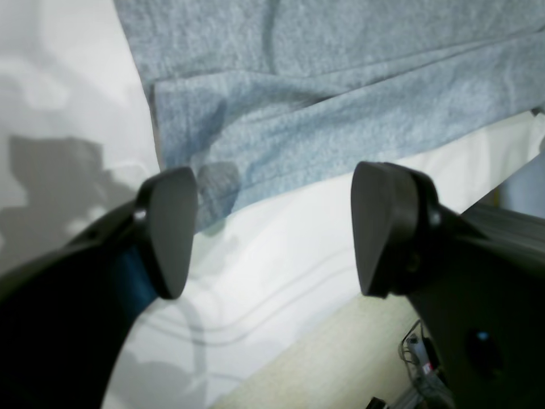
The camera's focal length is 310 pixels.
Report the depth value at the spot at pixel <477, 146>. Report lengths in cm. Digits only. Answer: 35.9
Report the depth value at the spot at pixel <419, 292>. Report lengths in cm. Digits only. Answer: 8.1
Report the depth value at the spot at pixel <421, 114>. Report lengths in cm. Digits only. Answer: 28.7
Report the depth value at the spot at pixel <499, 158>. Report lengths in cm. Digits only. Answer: 38.4
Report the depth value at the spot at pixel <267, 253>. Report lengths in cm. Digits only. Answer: 26.8
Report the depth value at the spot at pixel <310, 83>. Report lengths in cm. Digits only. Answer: 24.0
